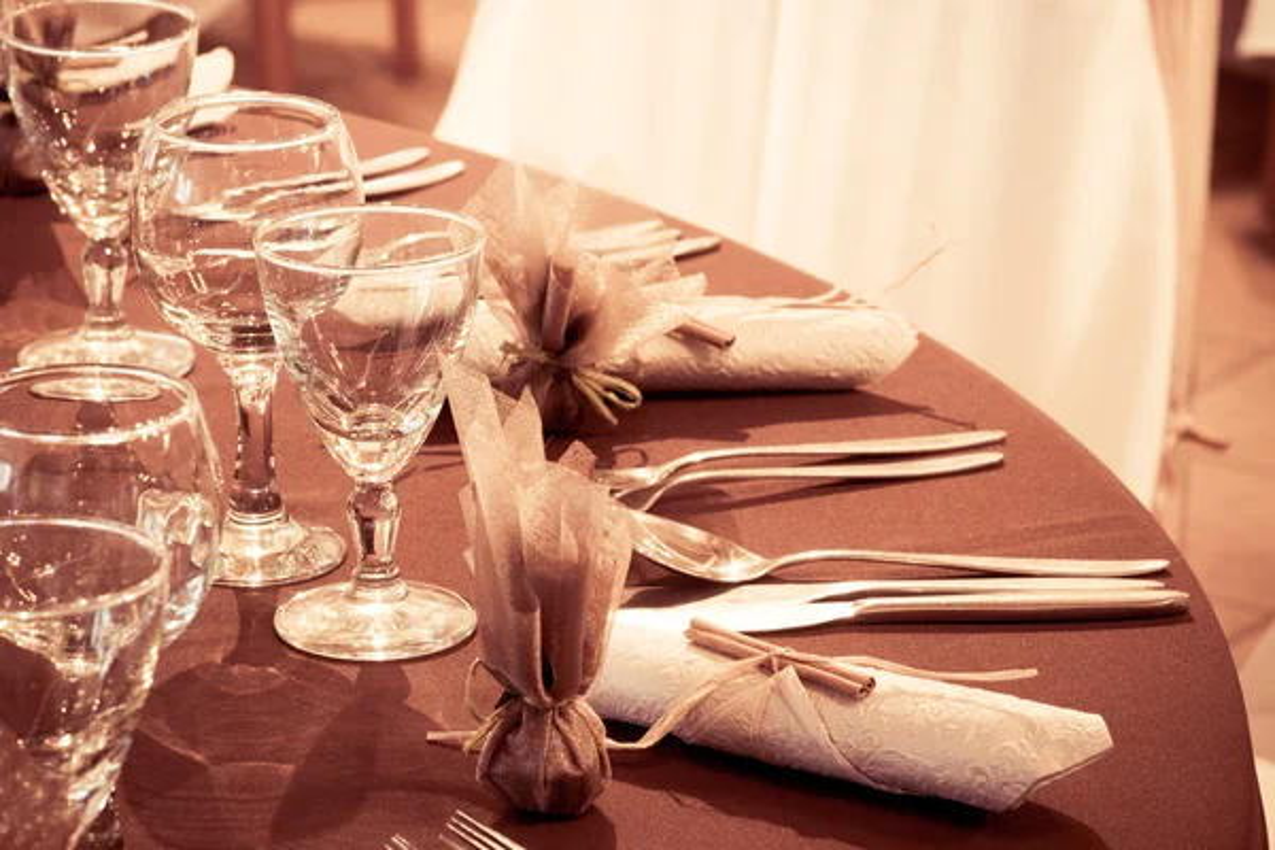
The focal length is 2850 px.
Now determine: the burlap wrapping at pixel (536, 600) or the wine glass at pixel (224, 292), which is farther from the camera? The wine glass
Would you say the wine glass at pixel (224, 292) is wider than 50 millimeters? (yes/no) Yes
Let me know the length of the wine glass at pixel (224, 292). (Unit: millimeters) 165 millimeters
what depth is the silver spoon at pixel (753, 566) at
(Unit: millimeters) 950 millimeters
